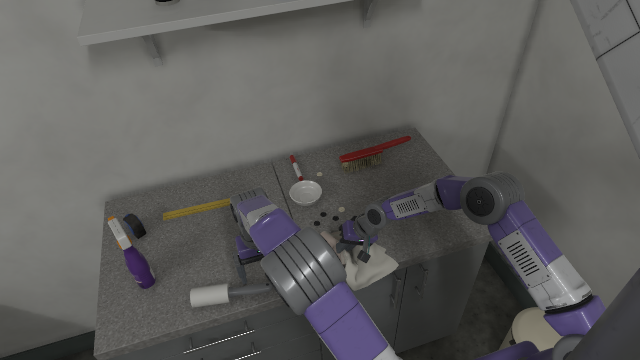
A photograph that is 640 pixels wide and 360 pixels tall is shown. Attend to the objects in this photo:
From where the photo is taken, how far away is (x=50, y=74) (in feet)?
3.831

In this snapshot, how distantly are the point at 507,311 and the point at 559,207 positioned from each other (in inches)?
25.56

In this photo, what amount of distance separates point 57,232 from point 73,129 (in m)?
0.456

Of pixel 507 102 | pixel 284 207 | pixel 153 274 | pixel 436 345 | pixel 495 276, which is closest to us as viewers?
pixel 153 274

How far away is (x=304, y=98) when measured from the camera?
1477 millimetres

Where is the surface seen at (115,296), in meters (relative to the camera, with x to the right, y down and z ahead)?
(-0.581, 0.331, 1.196)

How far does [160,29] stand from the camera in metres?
0.950

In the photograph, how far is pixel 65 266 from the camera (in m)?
1.636

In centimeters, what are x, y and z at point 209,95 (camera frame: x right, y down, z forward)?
(-35.6, -27.2, 135.7)

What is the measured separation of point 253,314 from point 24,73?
36.20 inches

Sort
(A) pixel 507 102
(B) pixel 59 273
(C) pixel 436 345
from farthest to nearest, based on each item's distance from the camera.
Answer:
(C) pixel 436 345, (A) pixel 507 102, (B) pixel 59 273

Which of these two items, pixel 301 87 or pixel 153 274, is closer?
pixel 153 274

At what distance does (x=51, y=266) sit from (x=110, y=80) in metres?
0.842

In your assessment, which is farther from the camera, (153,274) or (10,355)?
(10,355)

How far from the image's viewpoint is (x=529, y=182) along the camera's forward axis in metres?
1.803

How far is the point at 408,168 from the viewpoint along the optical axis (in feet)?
5.034

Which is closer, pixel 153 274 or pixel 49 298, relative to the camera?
pixel 153 274

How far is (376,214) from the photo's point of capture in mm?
1038

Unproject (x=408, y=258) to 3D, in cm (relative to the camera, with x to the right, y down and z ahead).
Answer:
(26.2, 23.2, 124.7)

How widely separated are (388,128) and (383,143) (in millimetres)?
180

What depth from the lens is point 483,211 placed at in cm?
80.3

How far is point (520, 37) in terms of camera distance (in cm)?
160.1

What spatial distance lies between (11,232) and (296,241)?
1367 millimetres
